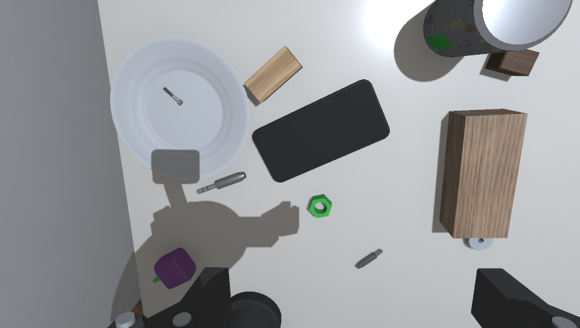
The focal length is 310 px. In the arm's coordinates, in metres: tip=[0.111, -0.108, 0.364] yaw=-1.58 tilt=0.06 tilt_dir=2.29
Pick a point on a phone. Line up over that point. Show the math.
Phone: at (322, 131)
Going straight down, the gripper lands at: (327, 134)
Offset right in the picture ≈ -0.007 m
Offset up in the picture ≈ 0.003 m
Picture right, in the arm's axes = (cos(yaw), sin(yaw)) = (cos(-1.58), sin(-1.58)) = (-0.009, -1.000)
Picture up, in the arm's axes = (-sin(yaw), cos(yaw)) = (1.000, -0.009)
Move = offset right × picture right + offset up × picture up = -0.007 × (-0.009, -1.000) + 0.003 × (1.000, -0.009) = (0.003, 0.007) m
New position = tip + move = (0.111, -0.108) + (0.003, 0.007) = (0.114, -0.101) m
Distance to move = √(0.003² + 0.007²) = 0.008 m
Lined up before moving (within 0.02 m)? 0.008 < 0.02, so yes
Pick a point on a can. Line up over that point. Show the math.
Can: at (491, 25)
Going straight down, the gripper lands at: (327, 134)
Offset right in the picture ≈ 0.112 m
Offset up in the picture ≈ 0.102 m
Picture right, in the arm's axes = (cos(yaw), sin(yaw)) = (cos(-1.58), sin(-1.58)) = (-0.009, -1.000)
Picture up, in the arm's axes = (-sin(yaw), cos(yaw)) = (1.000, -0.009)
Move = offset right × picture right + offset up × picture up = 0.112 × (-0.009, -1.000) + 0.102 × (1.000, -0.009) = (0.101, -0.113) m
New position = tip + move = (0.111, -0.108) + (0.101, -0.113) = (0.212, -0.221) m
Distance to move = √(0.101² + (-0.113)²) = 0.152 m
Lined up before moving (within 0.02 m)? 0.152 ≥ 0.02, so no
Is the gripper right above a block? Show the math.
Block: at (273, 74)
Going straight down, the gripper lands at: (327, 134)
Offset right in the picture ≈ -0.060 m
Offset up in the picture ≈ 0.070 m
Picture right, in the arm's axes = (cos(yaw), sin(yaw)) = (cos(-1.58), sin(-1.58)) = (-0.009, -1.000)
Picture up, in the arm's axes = (-sin(yaw), cos(yaw)) = (1.000, -0.009)
Move = offset right × picture right + offset up × picture up = -0.060 × (-0.009, -1.000) + 0.070 × (1.000, -0.009) = (0.071, 0.059) m
New position = tip + move = (0.111, -0.108) + (0.071, 0.059) = (0.182, -0.049) m
Distance to move = √(0.071² + 0.059²) = 0.092 m
Lined up (within 0.02 m)? 0.092 ≥ 0.02, so no
